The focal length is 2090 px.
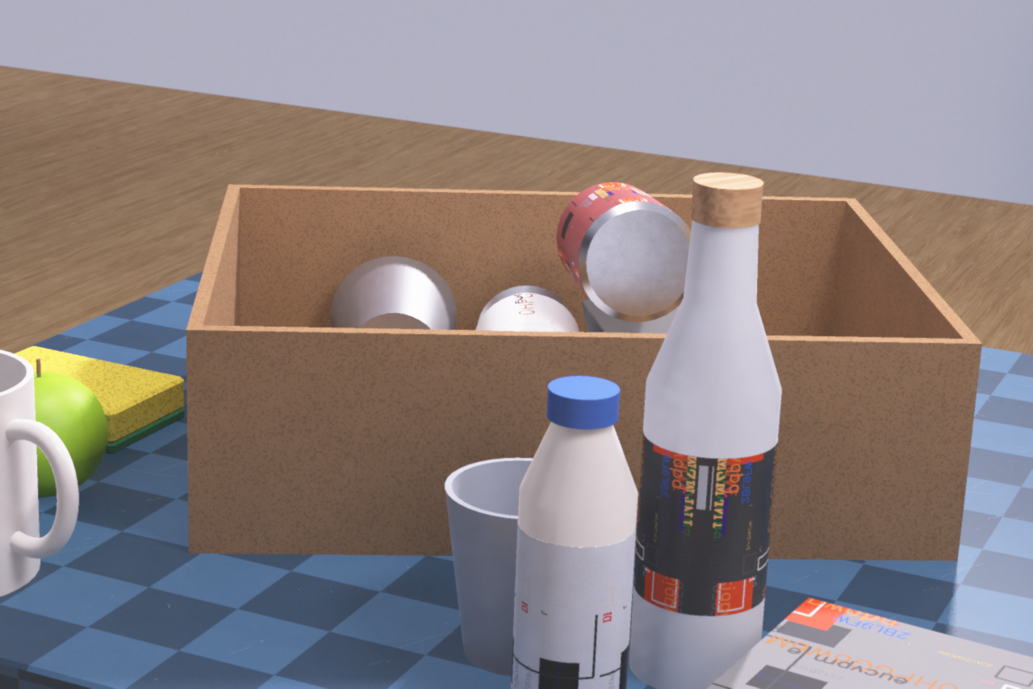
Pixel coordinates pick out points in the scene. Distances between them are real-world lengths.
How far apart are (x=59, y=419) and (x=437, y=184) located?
170.47 inches

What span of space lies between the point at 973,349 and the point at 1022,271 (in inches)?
152.70

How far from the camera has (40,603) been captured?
1.004 metres

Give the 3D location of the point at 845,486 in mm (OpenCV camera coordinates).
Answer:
(170, 74, 1078)

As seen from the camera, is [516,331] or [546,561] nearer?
[546,561]

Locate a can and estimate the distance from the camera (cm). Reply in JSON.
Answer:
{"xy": [625, 251], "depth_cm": 112.5}

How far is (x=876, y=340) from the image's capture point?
41.56 inches

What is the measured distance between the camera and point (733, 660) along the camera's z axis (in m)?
0.937

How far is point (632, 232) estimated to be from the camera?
112.3cm

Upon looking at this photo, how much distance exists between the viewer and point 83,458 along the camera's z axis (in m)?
1.109

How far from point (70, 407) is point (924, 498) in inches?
17.74

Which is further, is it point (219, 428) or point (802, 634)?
point (219, 428)

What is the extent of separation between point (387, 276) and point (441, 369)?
247mm

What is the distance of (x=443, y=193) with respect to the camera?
1.317m

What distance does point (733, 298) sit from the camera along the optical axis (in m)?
0.896

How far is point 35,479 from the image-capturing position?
1.025m

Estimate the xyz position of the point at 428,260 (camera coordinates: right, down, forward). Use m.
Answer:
(-0.056, -0.054, 1.330)

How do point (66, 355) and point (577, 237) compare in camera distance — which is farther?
point (66, 355)
